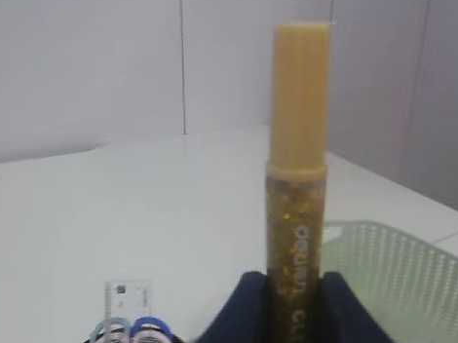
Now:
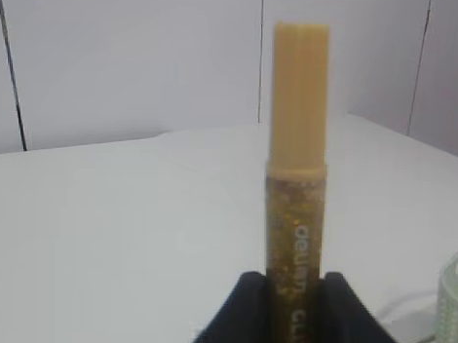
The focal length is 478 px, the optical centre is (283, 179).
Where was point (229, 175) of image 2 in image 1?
[156, 184]
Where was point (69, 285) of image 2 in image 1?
[24, 276]
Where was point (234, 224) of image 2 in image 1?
[157, 224]
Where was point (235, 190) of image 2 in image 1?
[160, 196]
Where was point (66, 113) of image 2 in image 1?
[10, 133]
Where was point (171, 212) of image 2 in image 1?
[105, 217]
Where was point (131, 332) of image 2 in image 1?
[73, 307]
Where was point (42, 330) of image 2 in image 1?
[5, 309]
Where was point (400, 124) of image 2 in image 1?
hidden
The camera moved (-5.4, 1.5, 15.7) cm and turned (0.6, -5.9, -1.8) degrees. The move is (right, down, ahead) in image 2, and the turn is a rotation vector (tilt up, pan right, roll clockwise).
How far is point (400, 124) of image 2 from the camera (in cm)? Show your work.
In image 1: hidden, so can't triangulate
Depth ~ 108.2 cm
